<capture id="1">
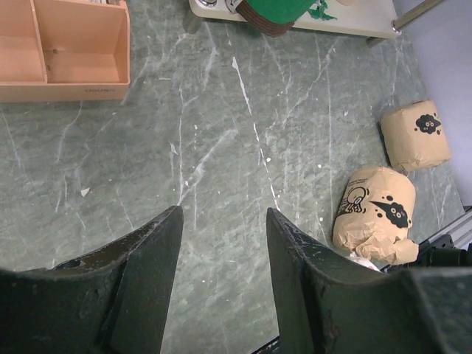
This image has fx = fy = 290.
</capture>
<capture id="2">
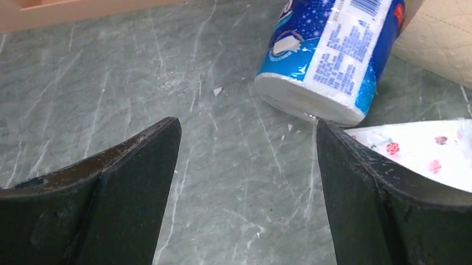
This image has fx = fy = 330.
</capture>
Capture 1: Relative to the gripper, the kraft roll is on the right.
